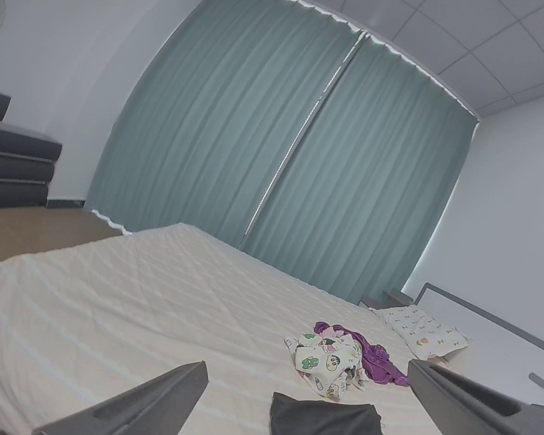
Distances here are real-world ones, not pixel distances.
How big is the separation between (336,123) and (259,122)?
685 millimetres

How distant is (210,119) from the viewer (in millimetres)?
1916

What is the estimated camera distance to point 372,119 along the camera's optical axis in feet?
6.234

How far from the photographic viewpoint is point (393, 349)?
3.008 ft

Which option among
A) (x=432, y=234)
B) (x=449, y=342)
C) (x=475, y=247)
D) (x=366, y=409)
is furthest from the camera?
(x=432, y=234)

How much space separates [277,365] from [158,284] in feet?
1.403

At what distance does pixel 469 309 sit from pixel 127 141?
316.7 centimetres

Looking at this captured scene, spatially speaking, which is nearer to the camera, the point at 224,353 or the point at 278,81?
the point at 224,353

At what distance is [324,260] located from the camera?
6.324ft

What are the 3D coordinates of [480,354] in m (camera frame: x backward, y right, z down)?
(-0.770, 1.235, 0.771)

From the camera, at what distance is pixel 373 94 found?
1.897 meters

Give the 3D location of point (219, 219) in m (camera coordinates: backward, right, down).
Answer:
(-1.926, -0.456, 0.013)

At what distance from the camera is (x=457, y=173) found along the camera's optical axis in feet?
6.111

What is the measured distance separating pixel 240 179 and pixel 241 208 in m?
0.250

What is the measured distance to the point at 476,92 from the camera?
1.586 metres

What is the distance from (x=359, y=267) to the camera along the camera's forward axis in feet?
6.319

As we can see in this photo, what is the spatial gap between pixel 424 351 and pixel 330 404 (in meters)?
1.003

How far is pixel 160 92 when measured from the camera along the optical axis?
1.921m

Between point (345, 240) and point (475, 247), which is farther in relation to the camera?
point (345, 240)

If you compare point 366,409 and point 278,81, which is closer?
point 366,409

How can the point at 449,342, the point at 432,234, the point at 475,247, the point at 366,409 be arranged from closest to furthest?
the point at 366,409 < the point at 449,342 < the point at 475,247 < the point at 432,234

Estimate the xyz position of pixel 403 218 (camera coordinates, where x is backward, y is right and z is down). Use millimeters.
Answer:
(-1901, 1260, -23)

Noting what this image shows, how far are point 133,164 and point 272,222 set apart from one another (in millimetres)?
1415
